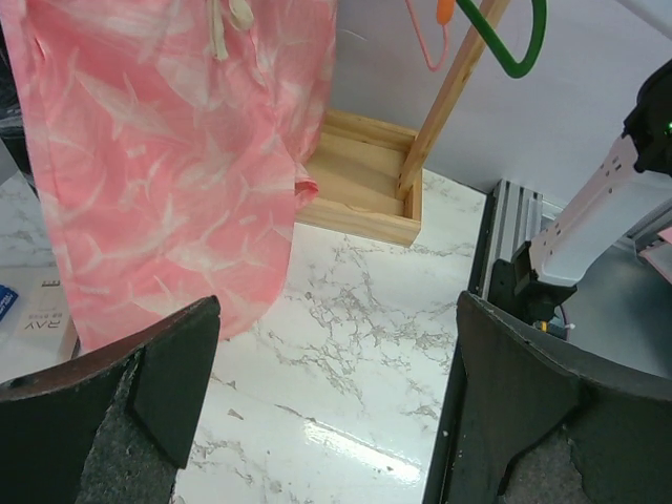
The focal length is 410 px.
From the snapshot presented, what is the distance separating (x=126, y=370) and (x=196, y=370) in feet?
0.134

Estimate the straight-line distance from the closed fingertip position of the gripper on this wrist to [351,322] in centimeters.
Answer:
44.6

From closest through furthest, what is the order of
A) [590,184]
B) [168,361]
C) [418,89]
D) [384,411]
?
[168,361] → [590,184] → [384,411] → [418,89]

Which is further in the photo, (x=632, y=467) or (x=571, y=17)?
(x=571, y=17)

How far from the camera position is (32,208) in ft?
1.905

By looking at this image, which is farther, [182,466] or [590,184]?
[590,184]

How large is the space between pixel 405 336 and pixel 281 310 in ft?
0.596

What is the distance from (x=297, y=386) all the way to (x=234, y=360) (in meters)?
0.087

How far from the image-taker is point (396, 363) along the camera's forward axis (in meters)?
0.569

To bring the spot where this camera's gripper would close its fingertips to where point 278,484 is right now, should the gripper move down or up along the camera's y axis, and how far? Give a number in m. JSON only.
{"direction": "down", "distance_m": 0.243}

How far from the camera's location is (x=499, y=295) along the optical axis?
646 millimetres

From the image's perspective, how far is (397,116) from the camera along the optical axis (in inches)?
31.36

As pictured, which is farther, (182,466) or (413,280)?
(413,280)

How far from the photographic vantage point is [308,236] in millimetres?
653

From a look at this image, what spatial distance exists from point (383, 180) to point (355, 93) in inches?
7.23

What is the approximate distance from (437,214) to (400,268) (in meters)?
0.146

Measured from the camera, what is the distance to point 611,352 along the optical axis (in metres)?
0.656

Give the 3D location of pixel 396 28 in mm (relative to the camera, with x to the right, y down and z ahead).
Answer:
(90, -372, 676)

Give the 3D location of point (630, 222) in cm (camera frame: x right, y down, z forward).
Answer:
(29.6, -3.2, 41.7)

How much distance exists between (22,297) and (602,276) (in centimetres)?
89.0

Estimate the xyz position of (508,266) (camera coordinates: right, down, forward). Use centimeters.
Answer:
(28.2, 2.2, 69.6)

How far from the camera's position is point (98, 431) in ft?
0.245

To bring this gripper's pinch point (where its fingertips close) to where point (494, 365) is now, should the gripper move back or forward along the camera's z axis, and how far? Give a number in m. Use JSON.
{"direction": "back", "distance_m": 0.036}

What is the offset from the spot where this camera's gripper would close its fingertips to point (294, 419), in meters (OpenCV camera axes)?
(-0.057, 0.185, 0.352)

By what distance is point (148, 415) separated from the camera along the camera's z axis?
9.4 cm

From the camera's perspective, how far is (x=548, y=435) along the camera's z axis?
0.273ft

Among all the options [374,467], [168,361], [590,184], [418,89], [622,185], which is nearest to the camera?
[168,361]
